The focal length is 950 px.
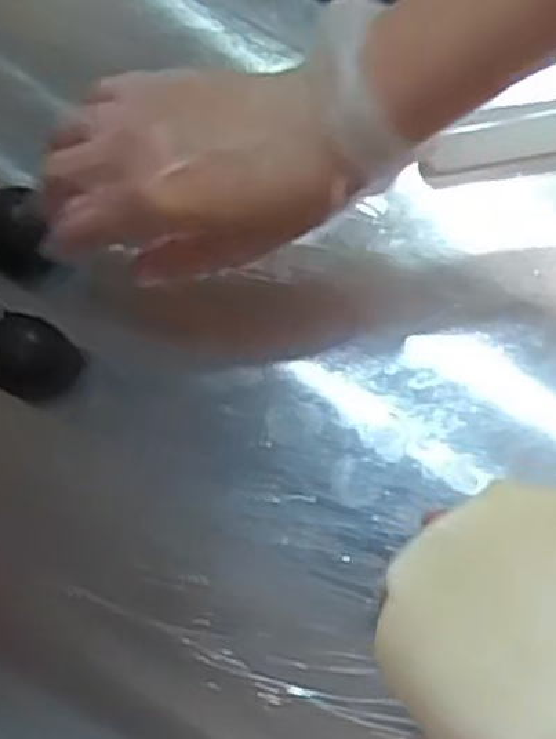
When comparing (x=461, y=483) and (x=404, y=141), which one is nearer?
(x=404, y=141)

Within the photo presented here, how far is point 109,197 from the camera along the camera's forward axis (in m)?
0.366

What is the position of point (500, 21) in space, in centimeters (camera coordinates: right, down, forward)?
(7.2, -11.2, 30.4)

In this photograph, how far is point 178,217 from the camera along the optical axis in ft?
1.185

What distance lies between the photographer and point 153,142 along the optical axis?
0.358 meters

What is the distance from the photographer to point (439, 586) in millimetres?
287

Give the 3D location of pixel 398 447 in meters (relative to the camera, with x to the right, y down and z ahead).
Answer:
(0.058, 0.038, 0.456)

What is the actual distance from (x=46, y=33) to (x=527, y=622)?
1.592 feet

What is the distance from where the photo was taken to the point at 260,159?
35.1 centimetres

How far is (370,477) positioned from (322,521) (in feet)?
0.102

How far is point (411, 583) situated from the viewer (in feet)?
0.944

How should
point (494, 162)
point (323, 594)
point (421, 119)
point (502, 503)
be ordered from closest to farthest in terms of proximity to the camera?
point (502, 503)
point (421, 119)
point (323, 594)
point (494, 162)

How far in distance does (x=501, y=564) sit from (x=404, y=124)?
0.157 meters

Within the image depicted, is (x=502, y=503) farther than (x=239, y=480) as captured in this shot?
No

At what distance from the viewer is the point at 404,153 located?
346mm

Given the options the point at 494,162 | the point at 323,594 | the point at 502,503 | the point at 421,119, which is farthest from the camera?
the point at 494,162

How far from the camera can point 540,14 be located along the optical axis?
30.0 cm

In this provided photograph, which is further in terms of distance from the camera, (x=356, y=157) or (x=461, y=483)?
(x=461, y=483)

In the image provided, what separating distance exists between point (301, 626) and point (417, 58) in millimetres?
257

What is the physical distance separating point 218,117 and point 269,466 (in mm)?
179

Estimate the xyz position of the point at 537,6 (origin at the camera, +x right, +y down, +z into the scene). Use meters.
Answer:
(0.082, -0.116, 0.298)

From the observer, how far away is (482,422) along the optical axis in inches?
17.86

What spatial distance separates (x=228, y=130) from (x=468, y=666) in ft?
0.673
